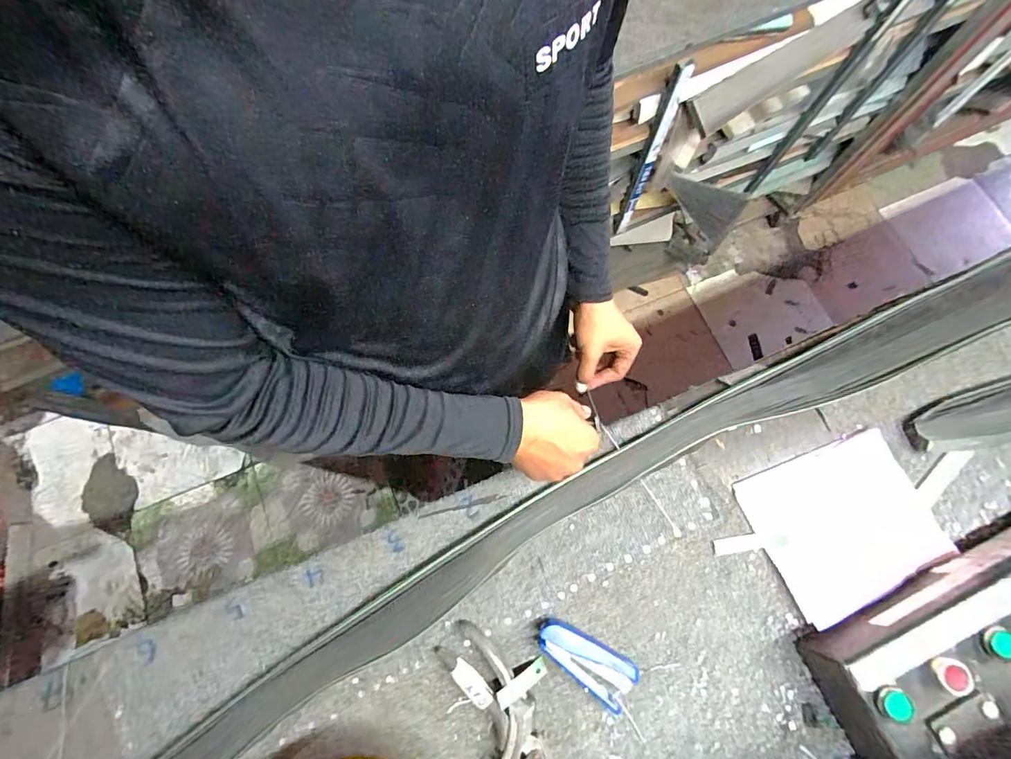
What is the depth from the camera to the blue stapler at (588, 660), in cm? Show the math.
Opposite edges: (541, 618), (627, 693)
Actual size across the line of sight ≈ 12.5 cm
Size in the image = √((627 - 541)² + (693 - 618)²) = 114 px
Focal length ≈ 460 px
Depth = focal length × actual size / size in the image = 460 × 12.5 / 114 = 50.4 cm
